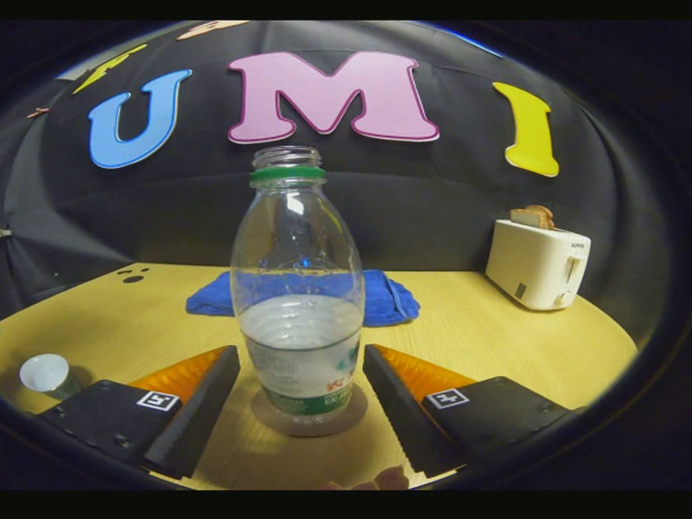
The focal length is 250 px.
A string stretched from the spot at pixel <232, 100> to the spot at pixel <496, 207> would measure 57.9 centimeters.
A string stretched from the spot at pixel <196, 122> to the spot at pixel <309, 174> would measure 42.1 centimeters.
A string stretched from the spot at pixel <319, 398> to the spot at pixel <210, 87> would measure 55.4 centimeters.
Of the spot at pixel <232, 100> and the spot at pixel <319, 398>, the more distant from the viewpoint is the spot at pixel <232, 100>.
Between the spot at pixel <153, 305> and the spot at pixel <496, 207>, the one more in the foreground is the spot at pixel <153, 305>.
